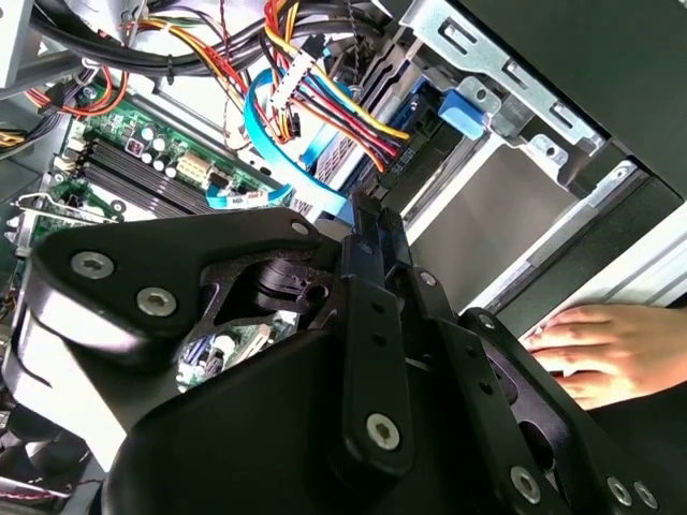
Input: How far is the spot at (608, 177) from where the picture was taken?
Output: The camera is 0.154 meters from the spot at (608, 177).
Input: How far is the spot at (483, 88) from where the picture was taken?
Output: The camera is 0.145 meters from the spot at (483, 88).
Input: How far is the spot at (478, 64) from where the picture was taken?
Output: The camera is 0.132 meters from the spot at (478, 64).
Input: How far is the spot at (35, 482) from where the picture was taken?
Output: The camera is 0.292 meters from the spot at (35, 482).
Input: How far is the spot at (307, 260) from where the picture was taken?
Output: The camera is 0.113 meters from the spot at (307, 260).
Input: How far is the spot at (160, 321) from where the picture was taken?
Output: The camera is 0.067 meters from the spot at (160, 321).
